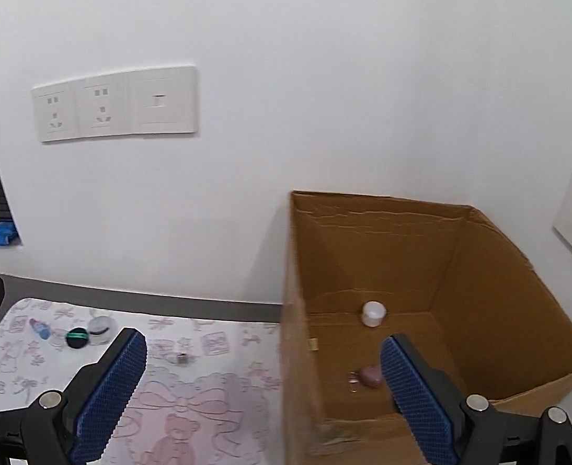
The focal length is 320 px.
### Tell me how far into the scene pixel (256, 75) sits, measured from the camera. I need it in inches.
13.7 inches

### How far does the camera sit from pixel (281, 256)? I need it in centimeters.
49.1 centimeters

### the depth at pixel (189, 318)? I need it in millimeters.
497 millimeters

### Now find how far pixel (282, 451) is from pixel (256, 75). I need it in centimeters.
45.1 centimeters

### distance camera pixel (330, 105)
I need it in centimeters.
37.0 centimeters

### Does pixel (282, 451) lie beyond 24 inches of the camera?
nope

